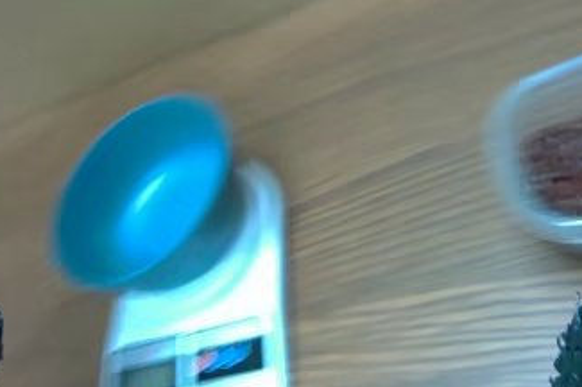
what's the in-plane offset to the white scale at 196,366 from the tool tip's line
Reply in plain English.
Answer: For a straight-on approach to the white scale at 196,366, shift the end effector 6.7 centimeters left and 27.1 centimeters down.
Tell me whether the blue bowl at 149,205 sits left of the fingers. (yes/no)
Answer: yes
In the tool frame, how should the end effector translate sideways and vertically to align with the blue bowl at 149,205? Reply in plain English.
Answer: The alignment correction needed for the blue bowl at 149,205 in the gripper's frame is 12.5 centimeters left and 21.7 centimeters down.
